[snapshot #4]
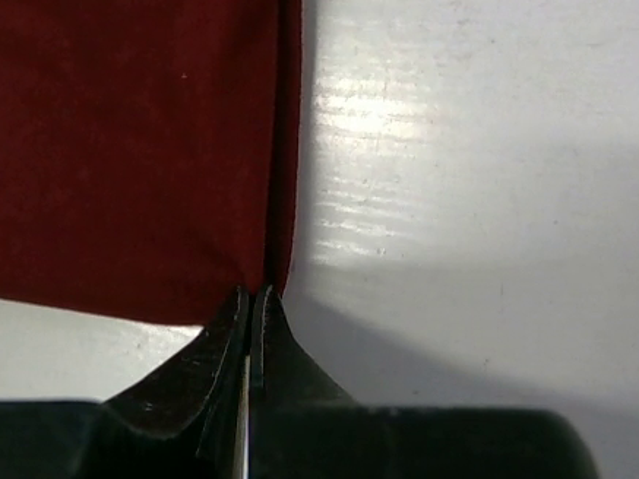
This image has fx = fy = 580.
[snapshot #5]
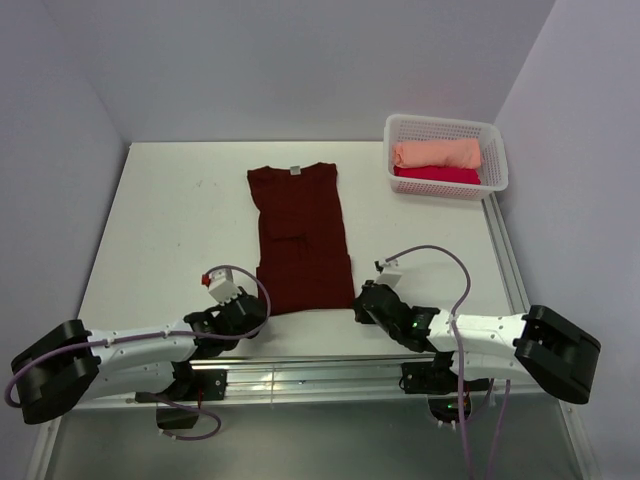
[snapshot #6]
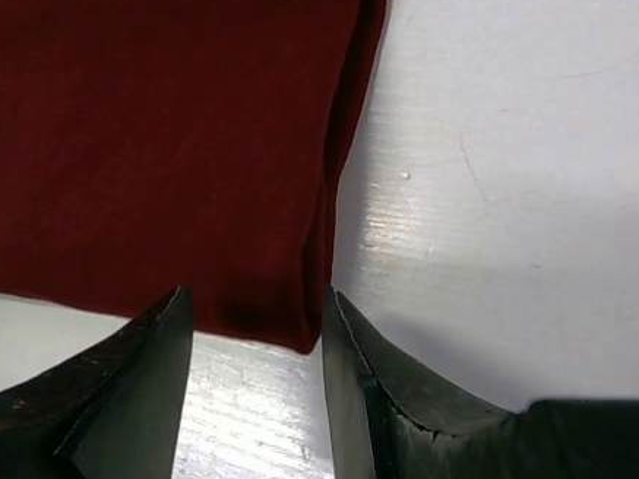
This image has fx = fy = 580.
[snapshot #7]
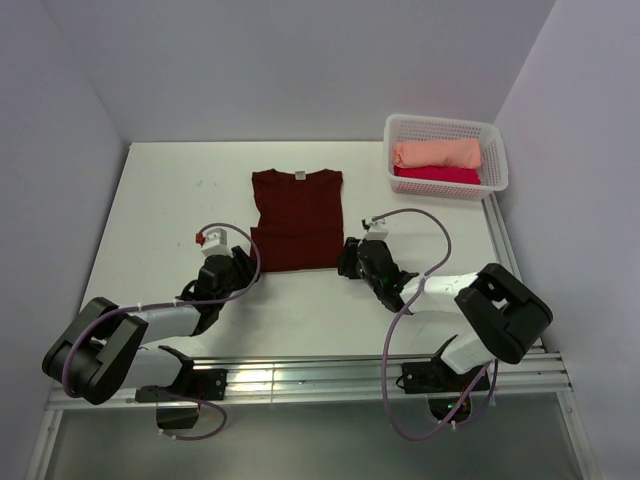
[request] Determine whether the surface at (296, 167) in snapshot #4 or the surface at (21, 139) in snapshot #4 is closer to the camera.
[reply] surface at (296, 167) in snapshot #4
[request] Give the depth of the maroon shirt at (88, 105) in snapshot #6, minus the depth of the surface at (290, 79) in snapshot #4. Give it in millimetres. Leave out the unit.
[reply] 50
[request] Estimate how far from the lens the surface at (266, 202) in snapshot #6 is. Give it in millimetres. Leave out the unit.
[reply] 170
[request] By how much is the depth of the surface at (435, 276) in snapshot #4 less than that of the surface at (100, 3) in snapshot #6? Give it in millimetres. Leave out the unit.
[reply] 51
